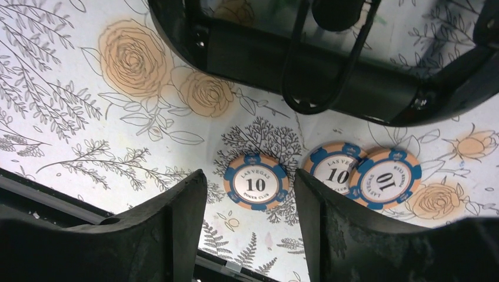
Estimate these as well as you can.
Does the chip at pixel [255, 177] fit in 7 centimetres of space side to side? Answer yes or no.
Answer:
yes
